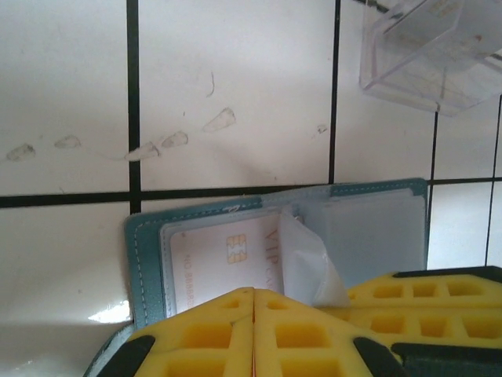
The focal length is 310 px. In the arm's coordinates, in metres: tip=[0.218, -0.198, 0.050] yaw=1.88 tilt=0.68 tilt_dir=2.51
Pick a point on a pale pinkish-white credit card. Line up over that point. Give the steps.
Pale pinkish-white credit card: at (211, 254)
Where the gripper would land: (200, 267)
Offset right in the image ≈ 0.005 m
Offset up in the image ≈ 0.005 m
Image right, in the arm's axes = (cos(yaw), sin(yaw)) = (cos(1.88), sin(1.88)) = (-0.304, 0.953)
Image up, in the arm's axes = (-sin(yaw), cos(yaw)) = (-0.953, -0.304)
Move = offset right · image right + offset up · image up = 0.005 · (-0.304, 0.953) + 0.005 · (-0.953, -0.304) = (-0.006, 0.003) m
Target = tip + move = (0.218, -0.198) + (-0.006, 0.003) = (0.212, -0.195) m
Length of the move = √((-0.006)² + 0.003²) = 0.007 m
Lined up before the move (within 0.02 m)? 0.007 < 0.02, so yes
